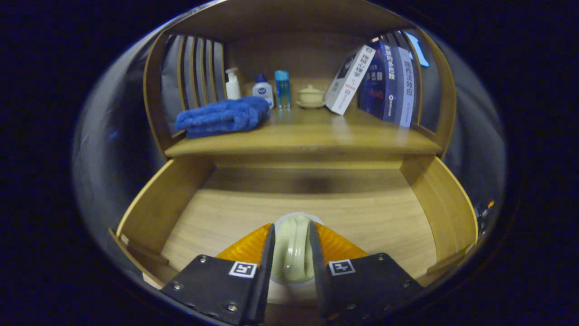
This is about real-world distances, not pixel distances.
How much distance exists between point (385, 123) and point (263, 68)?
42.8 centimetres

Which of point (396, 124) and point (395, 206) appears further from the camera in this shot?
point (396, 124)

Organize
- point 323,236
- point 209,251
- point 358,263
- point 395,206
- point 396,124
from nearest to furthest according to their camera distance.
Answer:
1. point 358,263
2. point 323,236
3. point 209,251
4. point 395,206
5. point 396,124

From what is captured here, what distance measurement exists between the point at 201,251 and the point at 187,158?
0.21 meters

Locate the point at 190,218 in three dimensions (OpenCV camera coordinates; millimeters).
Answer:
(-205, 113, 225)

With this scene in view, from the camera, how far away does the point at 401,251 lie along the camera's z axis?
150 mm

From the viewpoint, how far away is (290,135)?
0.22 m

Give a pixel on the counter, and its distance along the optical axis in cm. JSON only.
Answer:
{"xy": [307, 136], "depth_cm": 21.1}

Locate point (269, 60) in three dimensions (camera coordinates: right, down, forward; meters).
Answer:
(-0.082, -0.421, 0.364)

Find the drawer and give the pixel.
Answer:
[154, 213]

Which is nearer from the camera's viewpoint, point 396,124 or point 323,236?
point 323,236

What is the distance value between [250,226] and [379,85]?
1.460 feet

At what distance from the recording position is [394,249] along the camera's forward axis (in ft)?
0.52

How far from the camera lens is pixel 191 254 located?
0.16m

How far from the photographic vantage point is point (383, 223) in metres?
0.20

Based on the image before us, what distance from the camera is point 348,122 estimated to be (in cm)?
27.1

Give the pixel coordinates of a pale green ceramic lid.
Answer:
(294, 249)

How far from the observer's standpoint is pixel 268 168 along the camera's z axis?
0.35 meters

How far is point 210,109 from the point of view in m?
0.22

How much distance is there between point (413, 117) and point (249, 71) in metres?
0.53
